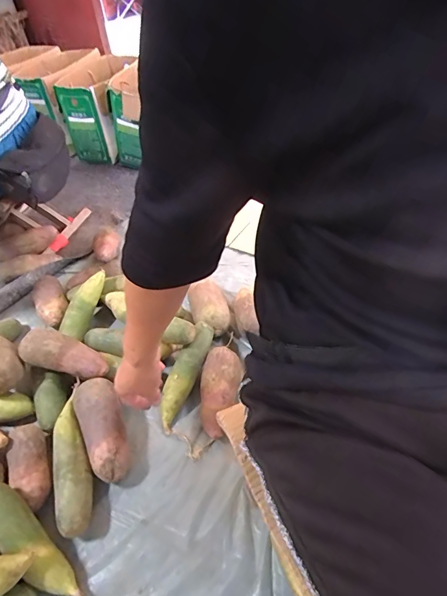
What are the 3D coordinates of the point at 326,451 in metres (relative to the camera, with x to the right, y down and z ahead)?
(0.071, 0.107, 0.265)

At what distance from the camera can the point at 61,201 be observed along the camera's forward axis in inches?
48.82

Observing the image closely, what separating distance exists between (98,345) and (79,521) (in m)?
0.314

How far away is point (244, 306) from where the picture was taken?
0.759 m

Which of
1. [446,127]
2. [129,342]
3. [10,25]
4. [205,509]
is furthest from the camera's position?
[10,25]

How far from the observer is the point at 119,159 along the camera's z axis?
54.31 inches

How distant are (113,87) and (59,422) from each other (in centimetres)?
105.9

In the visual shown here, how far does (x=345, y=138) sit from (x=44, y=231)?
0.992 meters

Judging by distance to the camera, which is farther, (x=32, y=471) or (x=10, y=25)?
(x=10, y=25)

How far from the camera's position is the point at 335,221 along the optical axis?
0.191 metres

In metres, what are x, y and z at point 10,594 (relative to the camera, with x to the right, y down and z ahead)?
(-0.268, 0.373, 0.482)

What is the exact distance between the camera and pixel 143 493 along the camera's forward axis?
0.599 m

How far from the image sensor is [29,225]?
1062 mm

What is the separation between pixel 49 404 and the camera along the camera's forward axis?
2.201ft

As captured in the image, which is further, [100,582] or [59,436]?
[59,436]

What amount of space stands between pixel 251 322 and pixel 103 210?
2.315 feet

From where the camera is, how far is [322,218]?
7.66 inches

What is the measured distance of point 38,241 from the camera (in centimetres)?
99.1

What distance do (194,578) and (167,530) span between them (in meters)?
0.071

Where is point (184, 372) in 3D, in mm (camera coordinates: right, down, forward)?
(-69, 133, 681)

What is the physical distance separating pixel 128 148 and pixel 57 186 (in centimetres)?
42.7

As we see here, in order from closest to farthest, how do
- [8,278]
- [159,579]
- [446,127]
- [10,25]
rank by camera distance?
[446,127] < [159,579] < [8,278] < [10,25]

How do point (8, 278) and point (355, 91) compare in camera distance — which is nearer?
point (355, 91)
